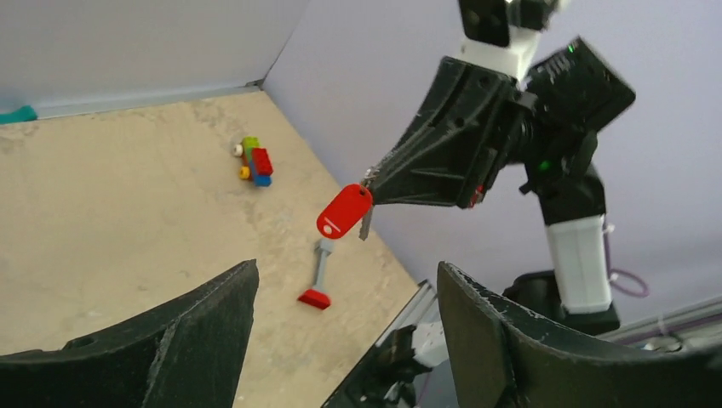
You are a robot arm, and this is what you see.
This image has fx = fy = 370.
lens-to-surface at (612, 355) distance = 59 mm
the surface at (586, 259) or the surface at (253, 79) in front = the surface at (586, 259)
depth of the surface at (328, 100) = 982 mm
depth at the surface at (436, 213) = 920 mm
the surface at (689, 264)/the surface at (191, 320) closer to camera = the surface at (191, 320)
